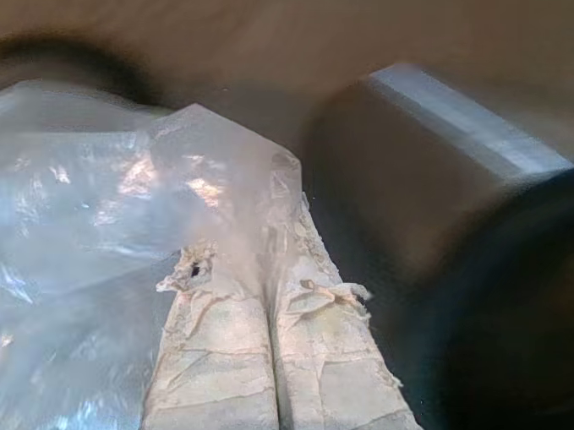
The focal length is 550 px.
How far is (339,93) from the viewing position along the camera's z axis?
0.539 m

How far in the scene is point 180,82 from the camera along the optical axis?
1.683 ft

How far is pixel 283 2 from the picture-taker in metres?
0.506

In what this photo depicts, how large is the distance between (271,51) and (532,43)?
24.4cm

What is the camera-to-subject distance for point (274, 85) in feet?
1.738

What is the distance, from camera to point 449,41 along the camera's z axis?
0.542 metres

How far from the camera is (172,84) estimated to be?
51.2 centimetres

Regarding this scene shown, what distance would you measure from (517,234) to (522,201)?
16 millimetres

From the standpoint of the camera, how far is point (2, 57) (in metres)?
0.474

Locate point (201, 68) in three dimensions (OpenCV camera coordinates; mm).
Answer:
(-82, -137, 513)

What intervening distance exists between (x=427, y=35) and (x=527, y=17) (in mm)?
93

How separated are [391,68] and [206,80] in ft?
0.572

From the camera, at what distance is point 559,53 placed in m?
0.562

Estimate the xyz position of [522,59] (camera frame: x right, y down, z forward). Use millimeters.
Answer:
(218, -146, 558)

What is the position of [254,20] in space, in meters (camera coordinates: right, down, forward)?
(-0.032, -0.176, 0.506)

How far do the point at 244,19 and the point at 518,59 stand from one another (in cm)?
26.2

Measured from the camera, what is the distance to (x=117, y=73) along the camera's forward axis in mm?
499

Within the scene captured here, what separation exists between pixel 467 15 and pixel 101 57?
338 mm
